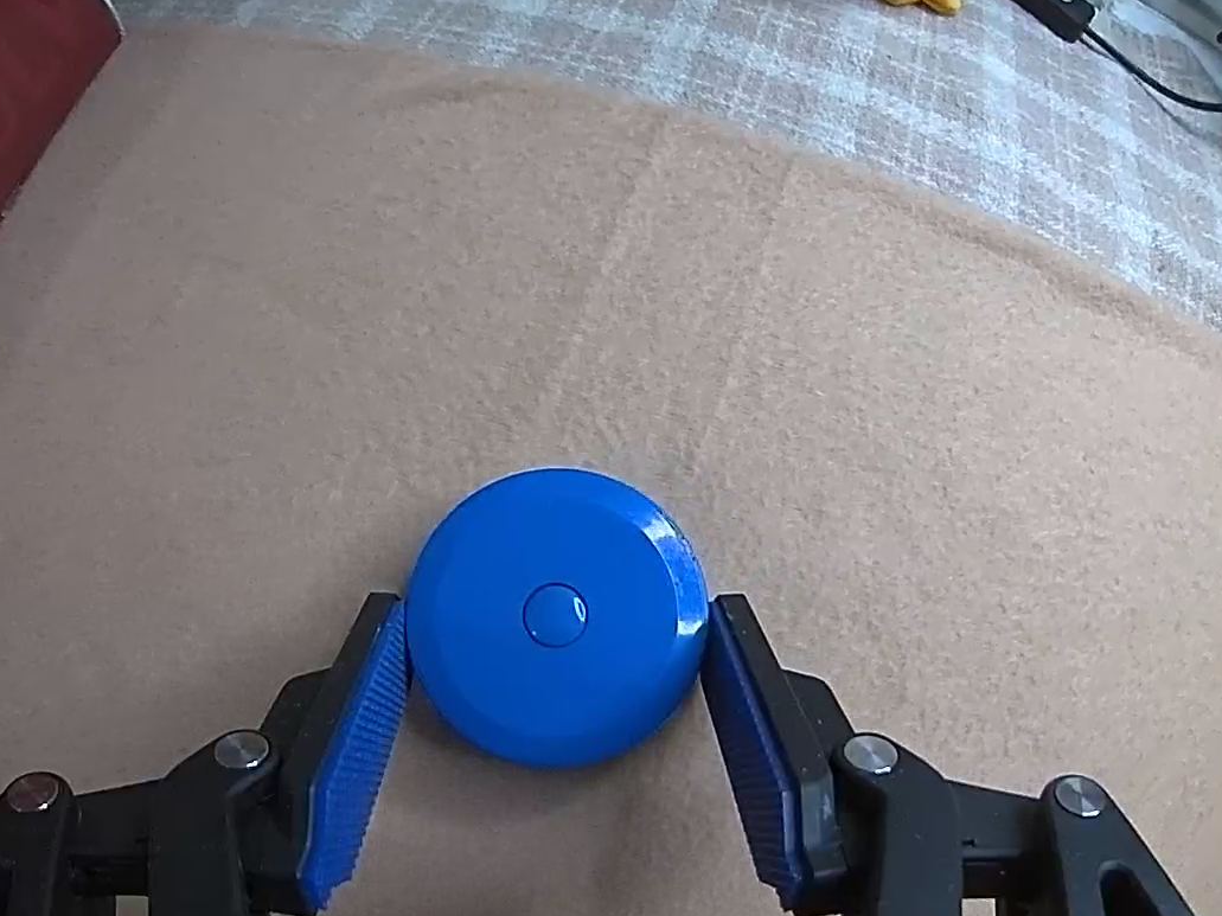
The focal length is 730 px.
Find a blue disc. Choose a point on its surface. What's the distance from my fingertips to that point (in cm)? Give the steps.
Where the fingertips would meet: at (559, 622), depth ≈ 12.9 cm
Blue disc: at (552, 602), depth ≈ 11.3 cm
Forward = object depth - fingertip depth = 11.3 - 12.9 = -1.6 cm
Right of the fingertips ≈ -0.1 cm
Down from the fingertips ≈ -0.8 cm
Straight-line distance = √(forward² + right² + down²) = √((-1.6)² + (-0.1)² + (-0.8)²) = 1.8 cm
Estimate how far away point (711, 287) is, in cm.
15.7
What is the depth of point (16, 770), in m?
0.126
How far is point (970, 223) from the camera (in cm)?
16.0
